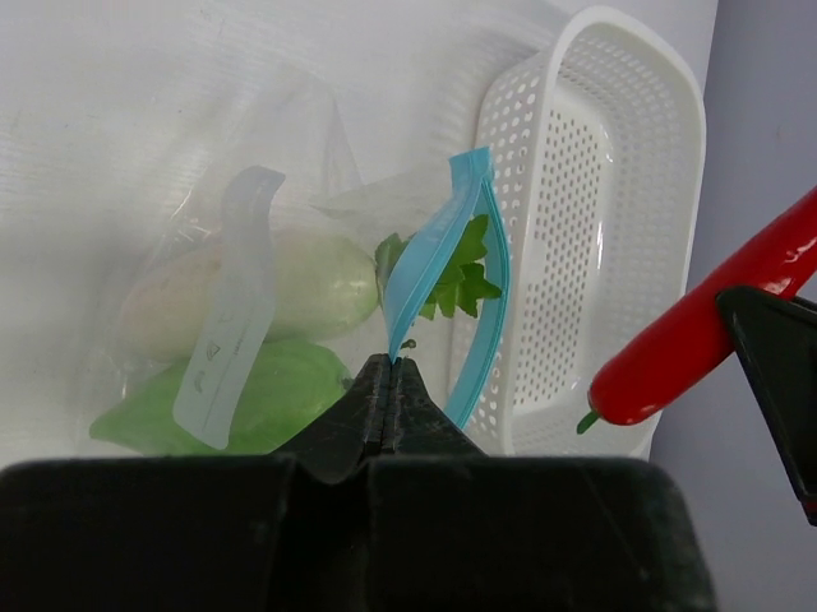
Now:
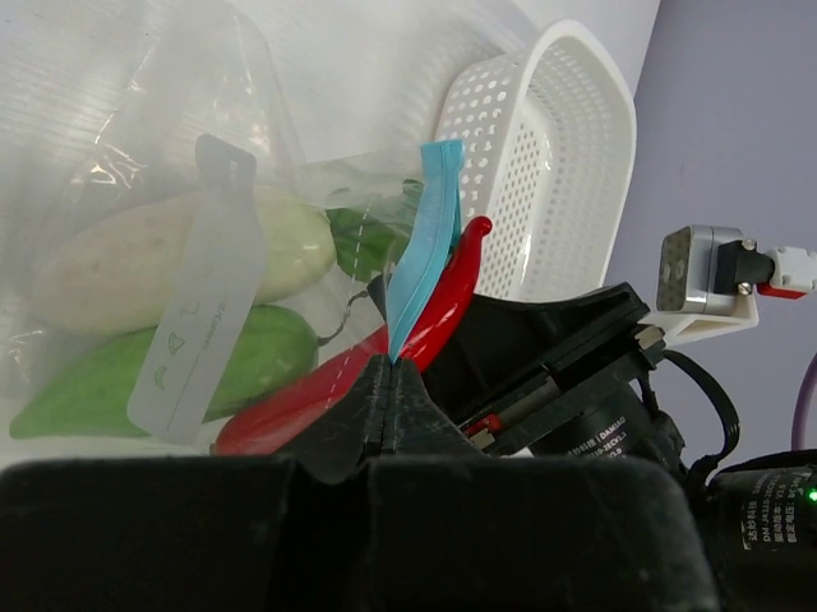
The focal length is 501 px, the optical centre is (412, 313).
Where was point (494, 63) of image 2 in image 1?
[522, 66]
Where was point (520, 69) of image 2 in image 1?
[545, 68]
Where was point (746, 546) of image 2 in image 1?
moved
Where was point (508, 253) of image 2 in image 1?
[577, 254]
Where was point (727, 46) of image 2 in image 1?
out of view
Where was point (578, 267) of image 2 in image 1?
[657, 259]
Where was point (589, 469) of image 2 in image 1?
on the gripper
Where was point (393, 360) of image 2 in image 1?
on the gripper
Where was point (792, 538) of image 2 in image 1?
moved
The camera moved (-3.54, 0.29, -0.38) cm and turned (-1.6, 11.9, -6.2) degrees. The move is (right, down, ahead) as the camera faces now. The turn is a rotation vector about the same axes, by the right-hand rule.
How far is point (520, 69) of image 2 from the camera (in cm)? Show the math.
In image 1: (545, 68)
Lens distortion: small
Corrected for the turn = (545, 68) rotated by (1.6, -11.9, 6.2) degrees = (465, 70)
Parallax in x = 465 − 520 = -55 px
Pixels from centre = 465 − 412 = 53 px
Depth = (focal length × move right − pixels from centre × move ahead) ÷ parallax = (501 × (-3.54) − 53 × (-0.38)) ÷ (-55) = (-1773.54 − (-20.14)) ÷ (-55) = -1753.4 ÷ (-55) = 31.9 cm
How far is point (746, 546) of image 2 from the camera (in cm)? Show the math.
In image 1: it moved, so can't triangulate
Depth by eye ≈ 16.7 cm
